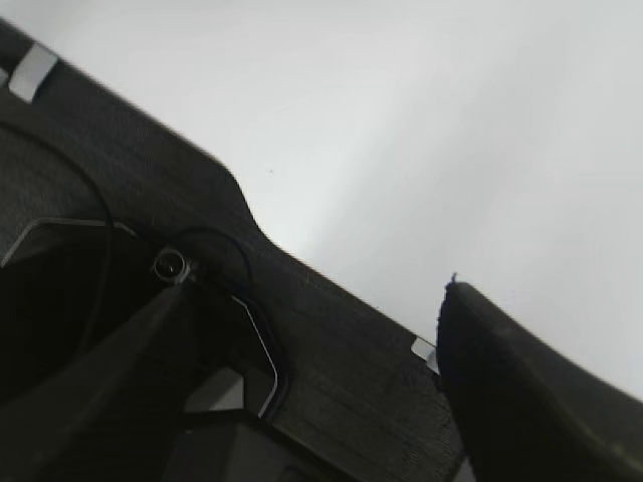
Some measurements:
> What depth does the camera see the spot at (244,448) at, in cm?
22.8
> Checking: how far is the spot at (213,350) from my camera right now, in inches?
31.7
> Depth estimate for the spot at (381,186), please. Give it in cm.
28.7
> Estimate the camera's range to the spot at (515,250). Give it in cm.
28.0
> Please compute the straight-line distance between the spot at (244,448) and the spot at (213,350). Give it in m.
0.605
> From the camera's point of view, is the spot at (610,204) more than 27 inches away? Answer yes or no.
No.
